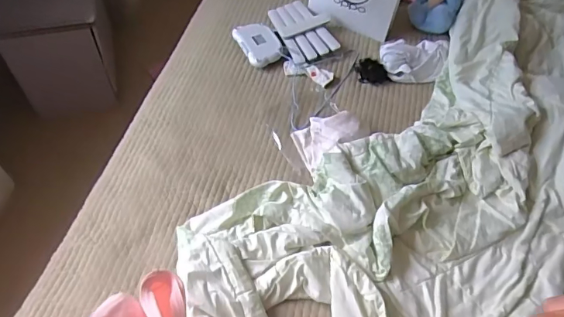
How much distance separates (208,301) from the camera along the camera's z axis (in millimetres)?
903

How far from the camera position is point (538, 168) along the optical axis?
117.4 cm

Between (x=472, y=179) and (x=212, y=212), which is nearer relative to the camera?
(x=212, y=212)

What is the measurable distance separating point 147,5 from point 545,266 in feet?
5.852

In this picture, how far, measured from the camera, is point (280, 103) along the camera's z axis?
1.287 meters

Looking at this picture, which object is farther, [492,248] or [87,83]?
[87,83]

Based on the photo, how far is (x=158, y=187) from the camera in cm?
111.2

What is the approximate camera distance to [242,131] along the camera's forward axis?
1.224m

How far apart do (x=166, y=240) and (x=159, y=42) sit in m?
1.254

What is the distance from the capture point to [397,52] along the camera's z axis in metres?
1.380

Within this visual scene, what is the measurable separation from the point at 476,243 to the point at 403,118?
16.00 inches

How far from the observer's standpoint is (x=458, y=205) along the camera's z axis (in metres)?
1.110

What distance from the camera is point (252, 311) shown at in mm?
918

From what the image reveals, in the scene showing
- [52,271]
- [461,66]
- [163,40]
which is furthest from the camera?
[163,40]

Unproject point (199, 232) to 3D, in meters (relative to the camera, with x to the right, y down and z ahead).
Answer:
(-0.182, 0.163, 1.003)

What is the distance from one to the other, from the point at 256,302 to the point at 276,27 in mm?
884

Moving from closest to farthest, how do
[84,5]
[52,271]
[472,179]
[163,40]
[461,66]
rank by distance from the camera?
1. [52,271]
2. [472,179]
3. [461,66]
4. [84,5]
5. [163,40]

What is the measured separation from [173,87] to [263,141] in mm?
321

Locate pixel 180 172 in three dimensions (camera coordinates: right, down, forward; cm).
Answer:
(-25.4, 3.4, 113.4)

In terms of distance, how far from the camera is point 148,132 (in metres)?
1.209

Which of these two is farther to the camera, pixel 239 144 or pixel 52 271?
pixel 239 144

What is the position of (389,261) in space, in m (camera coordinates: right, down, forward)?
(0.233, 0.224, 0.988)

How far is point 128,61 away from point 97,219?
1035mm
